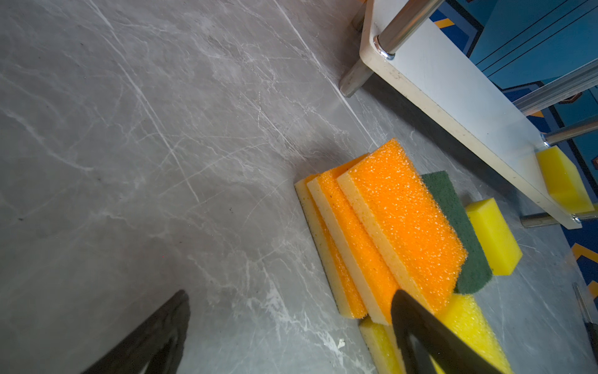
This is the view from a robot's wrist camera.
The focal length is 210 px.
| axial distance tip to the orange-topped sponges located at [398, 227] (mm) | 63 |
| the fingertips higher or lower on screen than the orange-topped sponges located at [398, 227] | lower |
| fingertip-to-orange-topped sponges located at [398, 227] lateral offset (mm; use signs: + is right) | 80 |
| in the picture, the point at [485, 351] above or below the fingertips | below |
